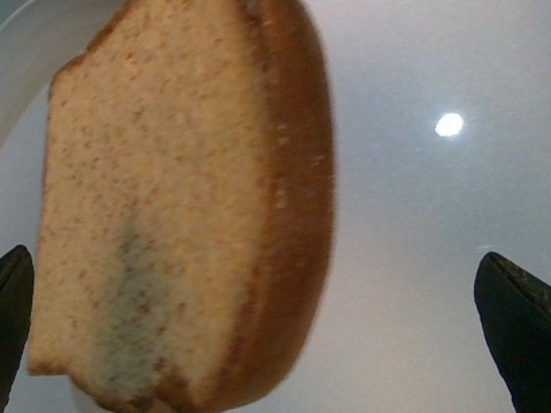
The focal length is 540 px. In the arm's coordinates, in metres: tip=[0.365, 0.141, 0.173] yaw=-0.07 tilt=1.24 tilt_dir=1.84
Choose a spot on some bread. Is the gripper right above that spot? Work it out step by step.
Bread: at (184, 209)
Where the gripper would land: (251, 267)
Gap right in the image ≈ -0.020 m
Gap up in the image ≈ 0.019 m
Image right, in the arm's axes = (cos(yaw), sin(yaw)) = (cos(-0.07), sin(-0.07)) = (0.998, -0.070)
Image up, in the arm's axes = (-sin(yaw), cos(yaw)) = (0.070, 0.998)
Move = gap right × image right + gap up × image up = -0.020 × (0.998, -0.070) + 0.019 × (0.070, 0.998) = (-0.019, 0.020) m
New position = tip + move = (0.365, 0.141) + (-0.019, 0.020) = (0.346, 0.161) m
Distance to move = √((-0.019)² + 0.020²) = 0.028 m
Lined up (within 0.02 m)? 0.028 ≥ 0.02, so no
